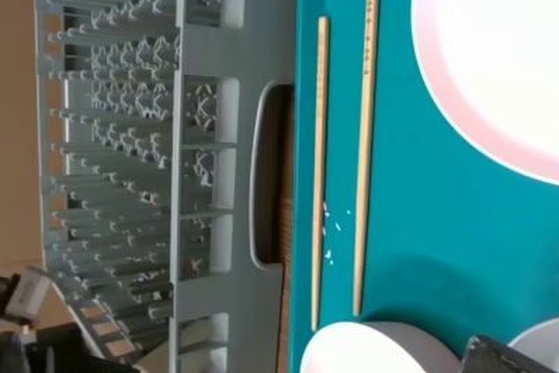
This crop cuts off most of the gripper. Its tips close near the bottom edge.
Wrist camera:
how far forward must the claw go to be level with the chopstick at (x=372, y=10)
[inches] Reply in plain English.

Counting only the direction the gripper points, the chopstick at (x=372, y=10) is ahead of the jaw tips by 9.6 in.

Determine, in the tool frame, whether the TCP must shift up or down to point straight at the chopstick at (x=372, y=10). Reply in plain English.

To aim directly at the chopstick at (x=372, y=10), the end effector must shift, in its own frame, up.

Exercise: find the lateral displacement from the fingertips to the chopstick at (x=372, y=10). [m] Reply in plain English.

The lateral shift required before the jaws line up with the chopstick at (x=372, y=10) is 0.083 m to the right.

